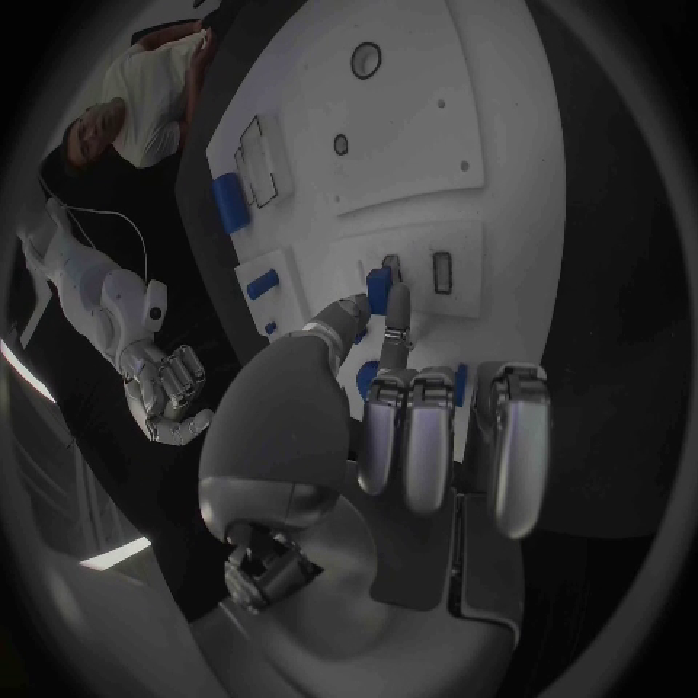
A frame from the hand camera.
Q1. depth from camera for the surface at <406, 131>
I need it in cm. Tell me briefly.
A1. Its depth is about 8.2 cm.

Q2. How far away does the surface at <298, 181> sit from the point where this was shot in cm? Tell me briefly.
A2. Close to 14.5 cm.

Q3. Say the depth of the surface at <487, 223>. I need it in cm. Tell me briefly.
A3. Close to 8.8 cm.

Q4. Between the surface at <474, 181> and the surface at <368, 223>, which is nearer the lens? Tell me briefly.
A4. the surface at <474, 181>

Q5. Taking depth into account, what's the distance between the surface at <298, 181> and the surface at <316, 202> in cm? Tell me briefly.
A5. My estimate is 2.5 cm.

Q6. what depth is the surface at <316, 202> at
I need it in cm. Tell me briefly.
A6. Estimated at 14.7 cm.

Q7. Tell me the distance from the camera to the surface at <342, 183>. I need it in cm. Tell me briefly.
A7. 12.0 cm or so.

